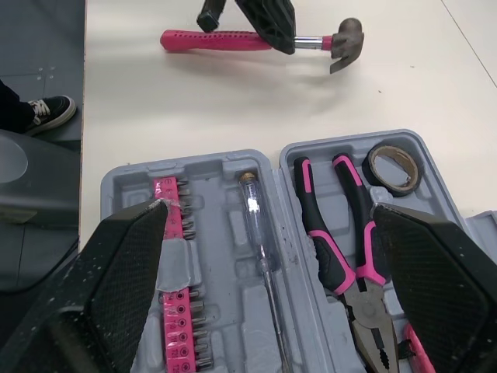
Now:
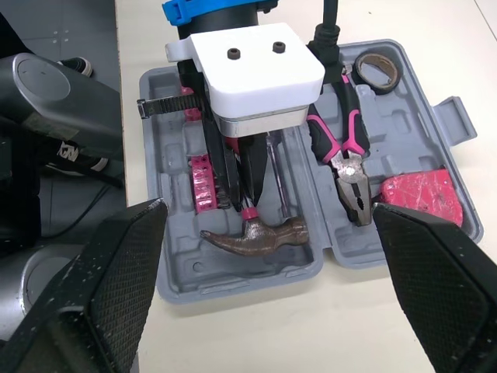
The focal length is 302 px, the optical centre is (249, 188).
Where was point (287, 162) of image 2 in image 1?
[288, 298]
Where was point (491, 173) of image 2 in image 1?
out of view
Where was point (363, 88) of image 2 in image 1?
[378, 191]
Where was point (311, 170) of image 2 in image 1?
[319, 310]
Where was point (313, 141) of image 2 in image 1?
[320, 266]
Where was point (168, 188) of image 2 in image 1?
hidden
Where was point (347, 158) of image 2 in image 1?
[364, 290]
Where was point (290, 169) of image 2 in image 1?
[291, 309]
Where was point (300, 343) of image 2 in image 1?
out of view
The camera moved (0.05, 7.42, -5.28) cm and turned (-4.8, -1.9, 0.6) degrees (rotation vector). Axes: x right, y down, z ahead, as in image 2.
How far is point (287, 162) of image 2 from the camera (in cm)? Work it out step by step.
In image 1: (288, 298)
Lens distortion: small
Corrected for the turn = (288, 298) rotated by (4.8, 1.9, -0.6) degrees = (298, 270)
Disparity in y = 270 - 162 = 108 px
Pixels from centre = 270 - 188 = 82 px
Depth = (focal length · move down - pixels from centre · move ahead) / disparity = (302 · 7.42 - 82 · (-5.28)) / 108 = (2240.84 - (-432.96)) / 108 = 2673.8 / 108 = 24.8 cm
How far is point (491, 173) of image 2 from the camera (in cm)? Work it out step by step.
In image 1: out of view, so can't triangulate
Estimated depth ≈ 27.7 cm
